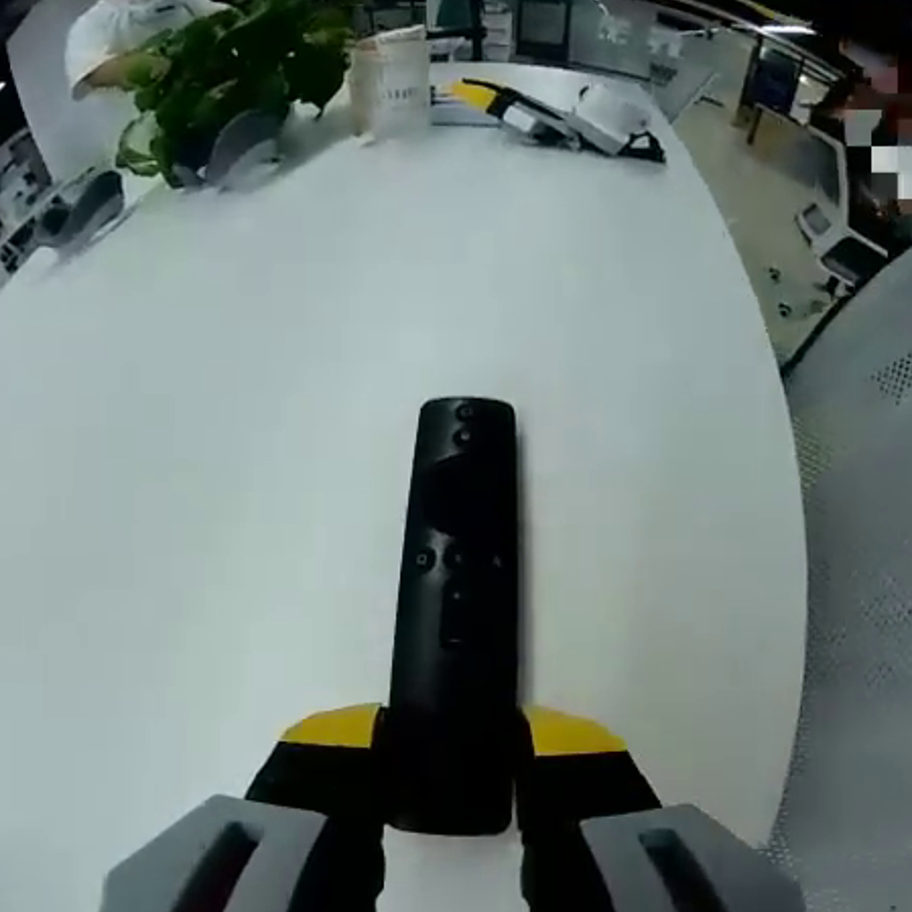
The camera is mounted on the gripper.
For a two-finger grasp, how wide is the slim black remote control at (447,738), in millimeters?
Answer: Around 34 millimeters across.
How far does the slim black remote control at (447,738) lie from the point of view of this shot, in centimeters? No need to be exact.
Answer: The depth is 10 centimeters.
